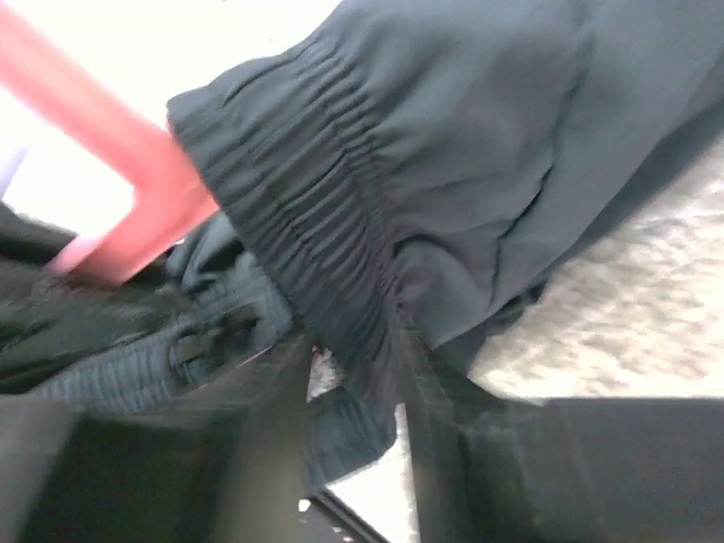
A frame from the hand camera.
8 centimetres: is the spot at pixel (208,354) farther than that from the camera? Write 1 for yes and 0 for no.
1
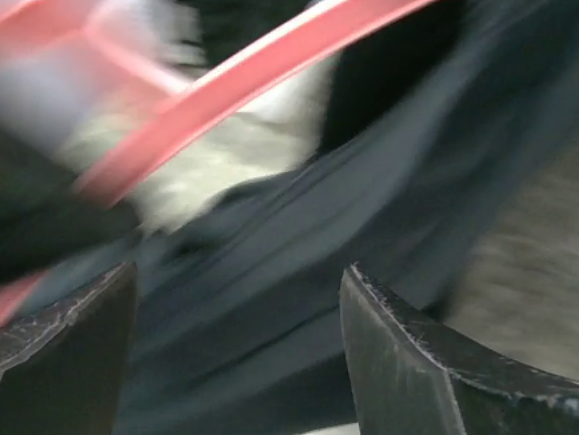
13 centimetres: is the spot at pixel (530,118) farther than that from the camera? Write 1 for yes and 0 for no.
1
